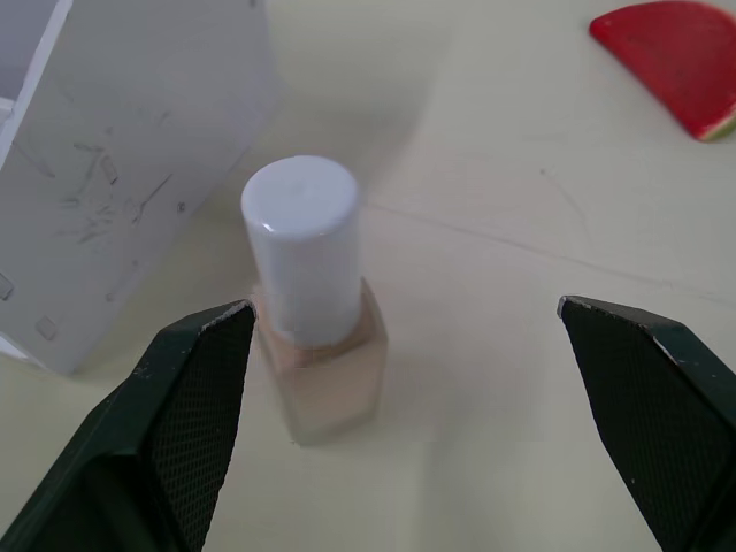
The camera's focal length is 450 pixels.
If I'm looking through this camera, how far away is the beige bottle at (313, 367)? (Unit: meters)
approx. 0.113 m

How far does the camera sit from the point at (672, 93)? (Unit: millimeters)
approx. 281 mm

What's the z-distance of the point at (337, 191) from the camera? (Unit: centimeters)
approx. 8.6 cm

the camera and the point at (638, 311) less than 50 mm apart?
nope

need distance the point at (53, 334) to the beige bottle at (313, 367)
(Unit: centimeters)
approx. 10.9 cm

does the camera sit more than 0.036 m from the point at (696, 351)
yep

